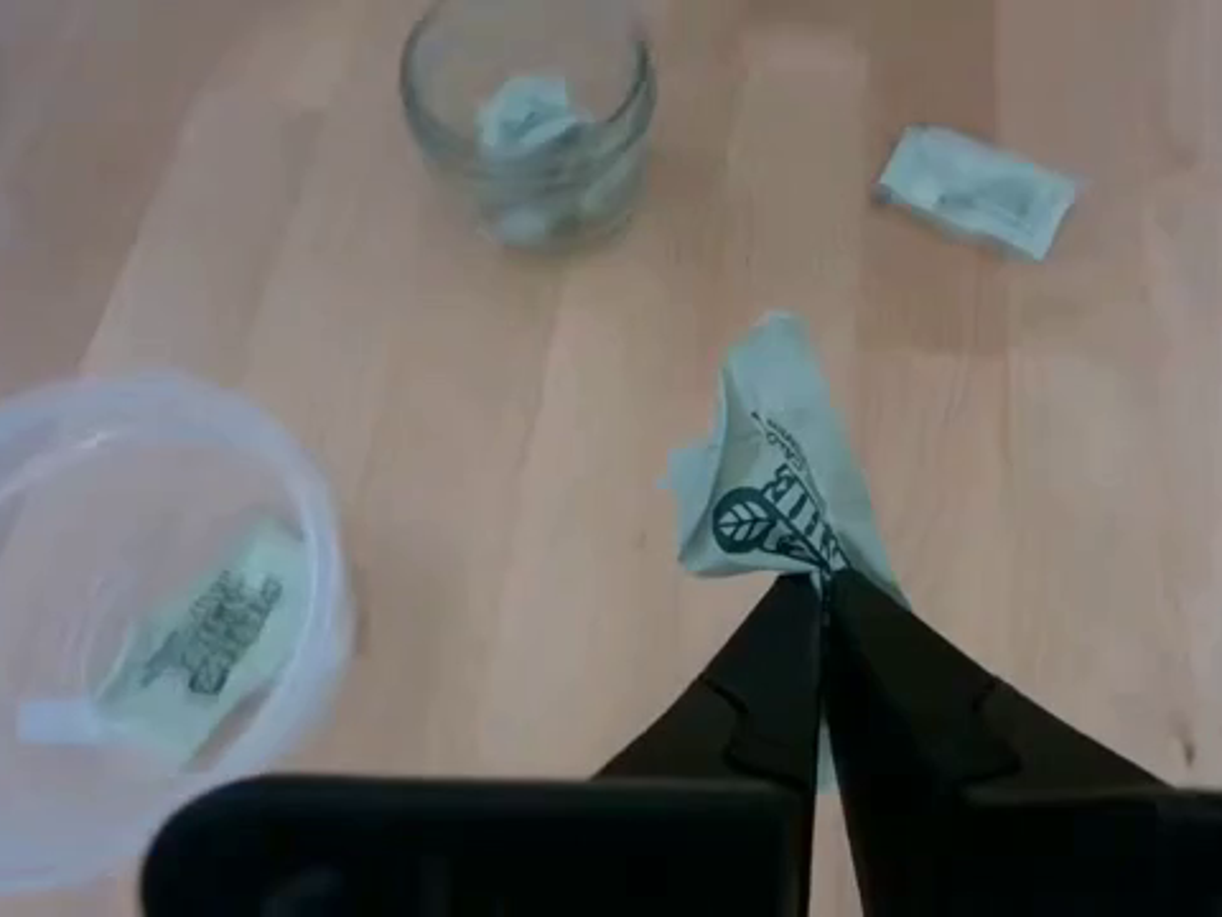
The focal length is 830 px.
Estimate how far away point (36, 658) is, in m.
0.208
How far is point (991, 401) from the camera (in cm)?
25.2
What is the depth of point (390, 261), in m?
0.263
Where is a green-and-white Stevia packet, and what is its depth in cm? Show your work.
Position in the image: (772, 485)
Edge pixels: (679, 513), (852, 454)
Size in pixels = sqrt((852 - 679)**2 + (513 - 454)**2) = 183 px
Actual size ~ 2.5 cm
Depth = focal length * actual size / size in pixels = 830 * 2.5 / 183 = 11.3 cm
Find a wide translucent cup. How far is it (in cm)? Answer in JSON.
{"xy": [108, 599], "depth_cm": 21.6}
